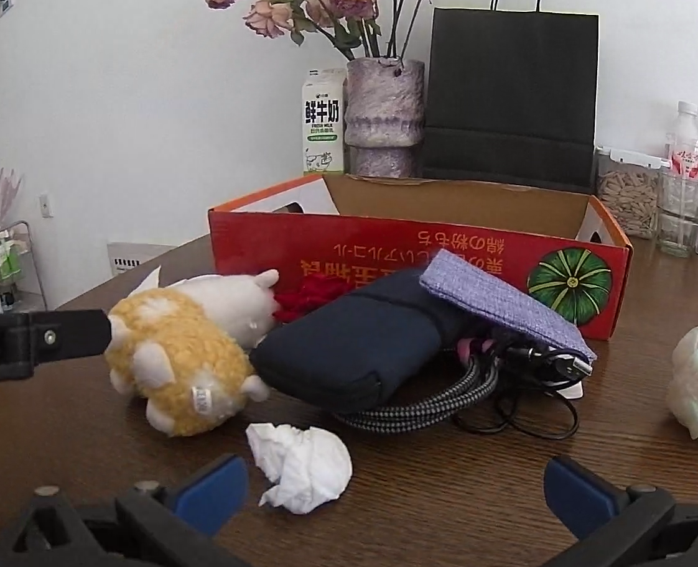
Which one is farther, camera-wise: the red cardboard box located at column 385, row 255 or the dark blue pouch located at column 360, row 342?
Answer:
I think the red cardboard box.
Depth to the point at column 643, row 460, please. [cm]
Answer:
Maybe 18.2 centimeters.
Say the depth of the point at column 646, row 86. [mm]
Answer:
Maybe 602 millimeters.
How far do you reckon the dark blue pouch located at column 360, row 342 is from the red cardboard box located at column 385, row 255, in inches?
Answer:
They're about 5.3 inches apart.
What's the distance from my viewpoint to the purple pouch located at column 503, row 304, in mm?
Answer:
That's 240 millimeters.
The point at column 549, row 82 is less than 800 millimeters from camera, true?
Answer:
Yep
